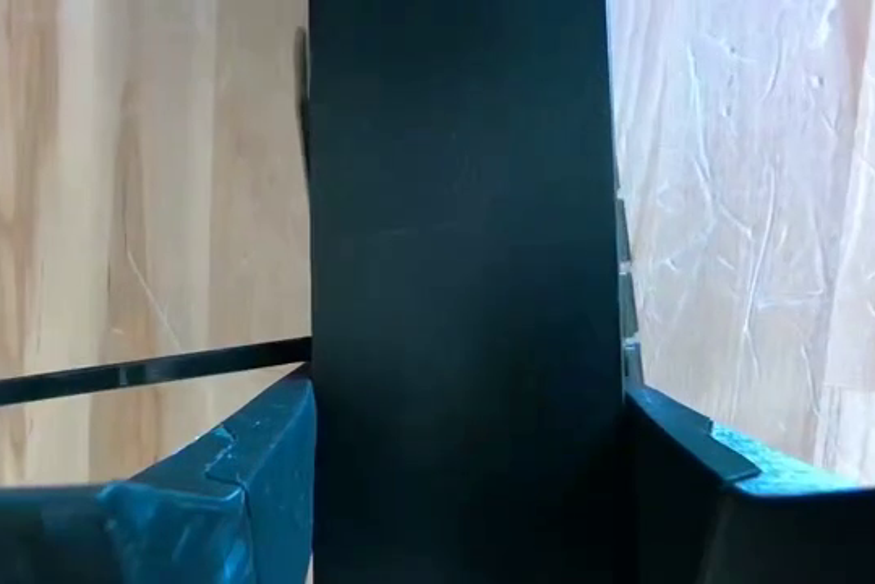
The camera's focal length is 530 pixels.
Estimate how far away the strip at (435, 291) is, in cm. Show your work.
Real size ~ 4.9 cm
Endpoints: (314, 293), (617, 290)
Size in pixels = sqrt((617 - 314)**2 + (293 - 290)**2) = 303 px
Distance = focal length * real size / size in pixels = 530 * 4.9 / 303 = 8.6 cm
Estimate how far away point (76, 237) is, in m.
0.179
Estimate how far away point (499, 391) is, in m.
0.084
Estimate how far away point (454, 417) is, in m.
0.084
